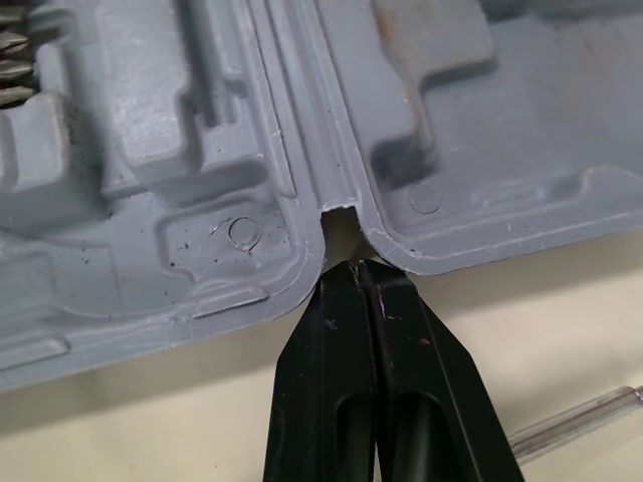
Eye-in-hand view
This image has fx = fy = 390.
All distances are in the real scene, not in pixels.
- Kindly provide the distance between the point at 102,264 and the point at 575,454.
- 12.8 cm
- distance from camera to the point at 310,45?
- 9.1 cm
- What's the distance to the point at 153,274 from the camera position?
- 10.4 cm
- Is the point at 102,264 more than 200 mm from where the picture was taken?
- No
